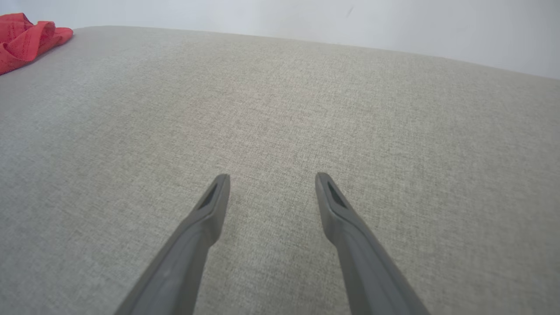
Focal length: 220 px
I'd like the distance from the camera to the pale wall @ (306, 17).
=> 402 millimetres.
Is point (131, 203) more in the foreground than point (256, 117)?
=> Yes.
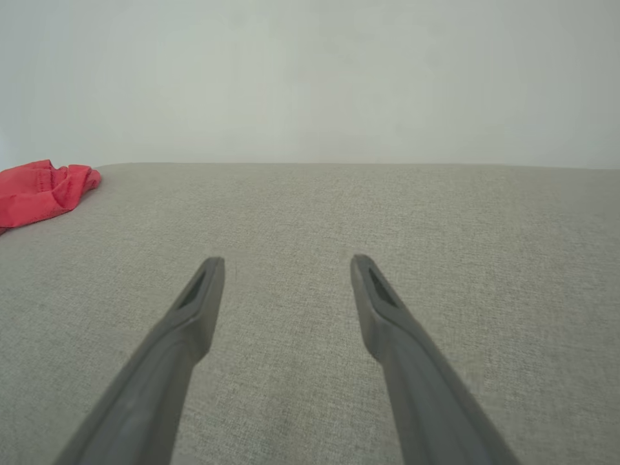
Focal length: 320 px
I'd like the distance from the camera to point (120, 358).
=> 200 millimetres.
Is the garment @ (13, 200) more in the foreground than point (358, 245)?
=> No.
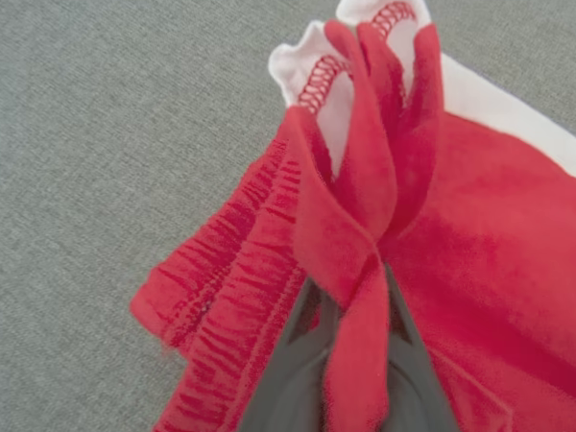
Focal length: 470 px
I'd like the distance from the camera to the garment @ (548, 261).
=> 111 millimetres.
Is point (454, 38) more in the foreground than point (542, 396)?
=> No.
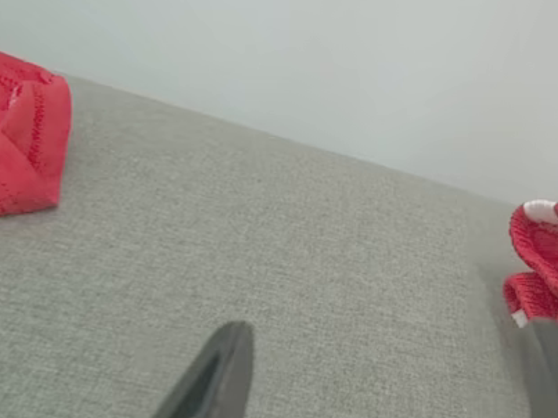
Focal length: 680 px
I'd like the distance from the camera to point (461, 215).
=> 393 millimetres.
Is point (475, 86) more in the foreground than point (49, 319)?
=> No.
